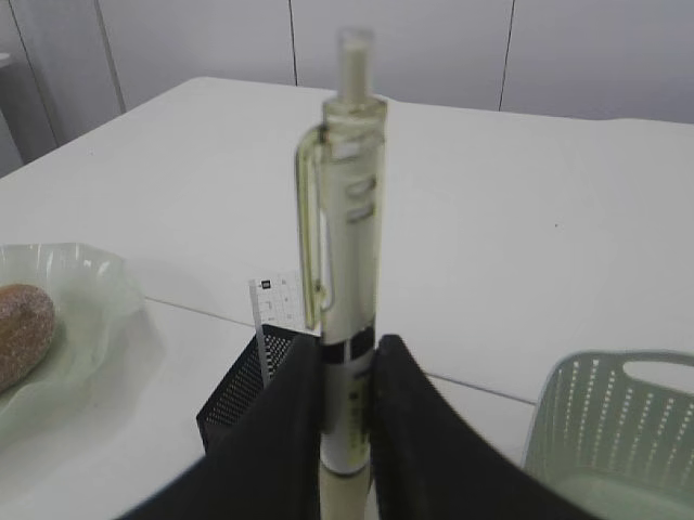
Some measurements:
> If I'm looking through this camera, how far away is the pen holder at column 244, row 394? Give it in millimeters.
Around 293 mm.
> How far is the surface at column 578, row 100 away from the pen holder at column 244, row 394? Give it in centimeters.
Around 81.7 cm.
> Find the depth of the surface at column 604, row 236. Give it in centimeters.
Around 56.7 cm.
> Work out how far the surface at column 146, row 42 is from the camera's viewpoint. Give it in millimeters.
Around 1163 mm.
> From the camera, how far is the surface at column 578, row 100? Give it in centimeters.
Around 90.0 cm.
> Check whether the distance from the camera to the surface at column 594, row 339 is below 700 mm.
Yes.
